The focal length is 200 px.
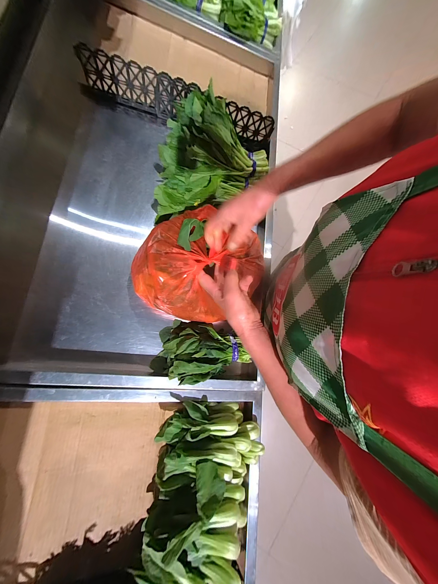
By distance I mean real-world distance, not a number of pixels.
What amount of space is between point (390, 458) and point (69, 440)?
57.2 cm

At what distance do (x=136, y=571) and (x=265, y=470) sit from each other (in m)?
1.460

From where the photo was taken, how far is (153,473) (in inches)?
18.56

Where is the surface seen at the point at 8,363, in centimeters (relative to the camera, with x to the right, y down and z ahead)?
(-46.4, 15.8, 44.0)

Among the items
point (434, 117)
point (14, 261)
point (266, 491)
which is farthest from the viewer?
point (266, 491)

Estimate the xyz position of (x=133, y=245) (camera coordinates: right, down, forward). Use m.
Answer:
(-0.243, -0.131, 0.568)

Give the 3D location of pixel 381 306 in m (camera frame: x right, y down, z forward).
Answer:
(0.116, 0.011, 0.142)

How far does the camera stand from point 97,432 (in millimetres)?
454

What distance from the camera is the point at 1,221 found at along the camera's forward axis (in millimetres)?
609

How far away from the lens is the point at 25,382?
0.394 m

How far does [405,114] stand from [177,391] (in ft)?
2.048

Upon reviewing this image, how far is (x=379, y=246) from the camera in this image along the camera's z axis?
163 millimetres

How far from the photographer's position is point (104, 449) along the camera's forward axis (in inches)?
17.78

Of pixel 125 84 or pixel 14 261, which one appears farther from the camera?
pixel 14 261

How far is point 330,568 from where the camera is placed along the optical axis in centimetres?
108.1

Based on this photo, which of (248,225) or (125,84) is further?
(125,84)

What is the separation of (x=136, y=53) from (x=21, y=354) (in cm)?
96.6

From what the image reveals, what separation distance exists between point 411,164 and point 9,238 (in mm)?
950

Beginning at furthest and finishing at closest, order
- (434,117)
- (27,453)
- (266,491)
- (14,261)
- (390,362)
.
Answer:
(266,491), (14,261), (27,453), (434,117), (390,362)

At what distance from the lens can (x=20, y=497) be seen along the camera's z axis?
0.393 metres

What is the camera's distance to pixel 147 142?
635mm

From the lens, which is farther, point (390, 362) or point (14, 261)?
point (14, 261)

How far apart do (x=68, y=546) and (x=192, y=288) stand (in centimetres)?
56.3
